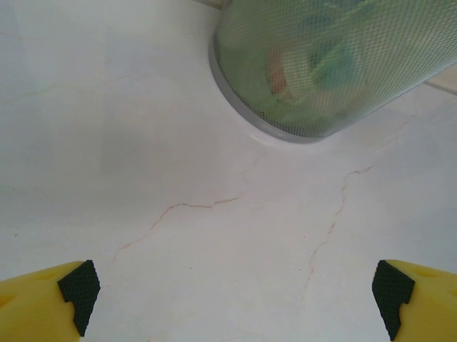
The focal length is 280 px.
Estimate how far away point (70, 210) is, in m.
0.218
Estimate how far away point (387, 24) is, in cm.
19.6
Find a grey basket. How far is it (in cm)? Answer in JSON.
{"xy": [303, 67], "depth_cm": 24.7}
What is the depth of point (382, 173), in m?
0.399
